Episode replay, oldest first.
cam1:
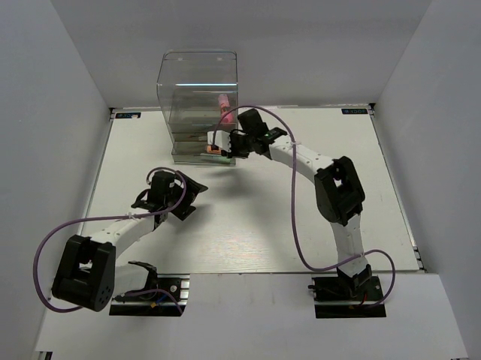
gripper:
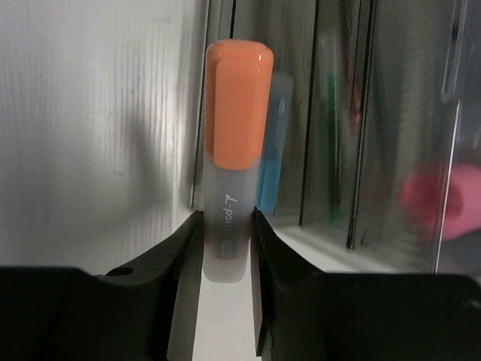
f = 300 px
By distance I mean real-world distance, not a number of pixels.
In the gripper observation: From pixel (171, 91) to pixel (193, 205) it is 9 cm.
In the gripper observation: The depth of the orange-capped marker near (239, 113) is 10 cm.
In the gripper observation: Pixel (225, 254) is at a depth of 14 cm.
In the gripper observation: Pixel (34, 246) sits 20 cm from the camera.
